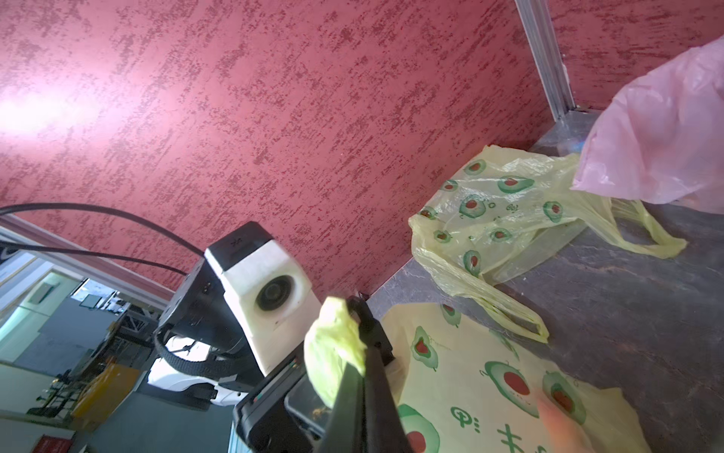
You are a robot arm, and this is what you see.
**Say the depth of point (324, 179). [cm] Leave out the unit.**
60.0

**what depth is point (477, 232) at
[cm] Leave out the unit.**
57.0

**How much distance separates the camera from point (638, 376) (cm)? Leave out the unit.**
32.9

